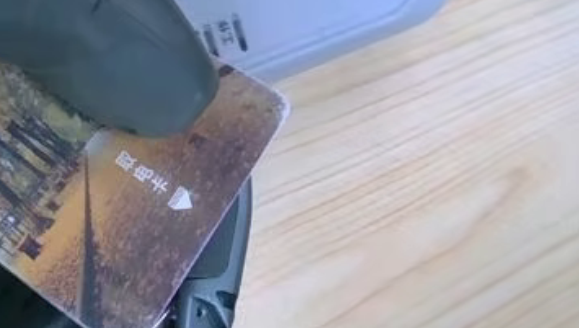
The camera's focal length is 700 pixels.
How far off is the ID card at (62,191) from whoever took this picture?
11.4cm.
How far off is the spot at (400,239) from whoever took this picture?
25.0cm.
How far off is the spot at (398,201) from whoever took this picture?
24.9cm.
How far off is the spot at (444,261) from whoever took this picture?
26.2cm.
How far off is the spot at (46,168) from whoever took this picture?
11.3cm.
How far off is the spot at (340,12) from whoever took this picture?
19.7cm.
